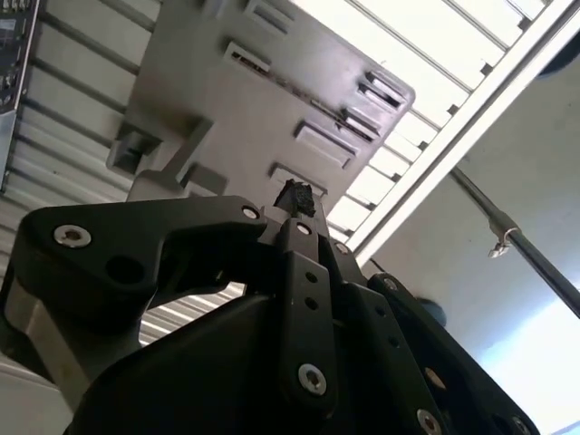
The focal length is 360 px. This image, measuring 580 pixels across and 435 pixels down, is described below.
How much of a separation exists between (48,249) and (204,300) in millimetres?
404

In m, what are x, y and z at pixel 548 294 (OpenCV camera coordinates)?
(1.128, 0.336, 1.541)

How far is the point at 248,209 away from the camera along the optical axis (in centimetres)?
11.4

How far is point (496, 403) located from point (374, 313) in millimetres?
32

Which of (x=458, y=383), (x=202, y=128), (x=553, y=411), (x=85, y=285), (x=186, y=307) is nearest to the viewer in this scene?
(x=85, y=285)

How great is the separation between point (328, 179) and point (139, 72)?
194 mm

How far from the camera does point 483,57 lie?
29.9cm

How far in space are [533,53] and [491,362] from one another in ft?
6.231

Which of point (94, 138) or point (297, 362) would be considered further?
point (94, 138)

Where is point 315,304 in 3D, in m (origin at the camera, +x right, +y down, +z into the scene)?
(0.006, 0.020, 0.083)

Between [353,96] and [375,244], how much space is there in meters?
0.169

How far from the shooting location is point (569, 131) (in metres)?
1.158

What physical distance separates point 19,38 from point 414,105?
12.82 inches

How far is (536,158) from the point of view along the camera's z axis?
120.6cm

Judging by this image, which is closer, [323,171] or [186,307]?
[323,171]

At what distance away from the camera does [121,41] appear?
29.6 cm

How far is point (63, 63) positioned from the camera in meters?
0.306

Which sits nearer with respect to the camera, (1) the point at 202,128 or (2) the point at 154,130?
(1) the point at 202,128

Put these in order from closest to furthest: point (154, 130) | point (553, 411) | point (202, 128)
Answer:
point (202, 128), point (154, 130), point (553, 411)

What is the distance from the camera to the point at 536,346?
1.727 m

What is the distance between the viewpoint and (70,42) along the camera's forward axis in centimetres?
29.7

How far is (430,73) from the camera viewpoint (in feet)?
1.005

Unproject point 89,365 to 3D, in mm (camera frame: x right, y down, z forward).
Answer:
(-34, 25, 61)
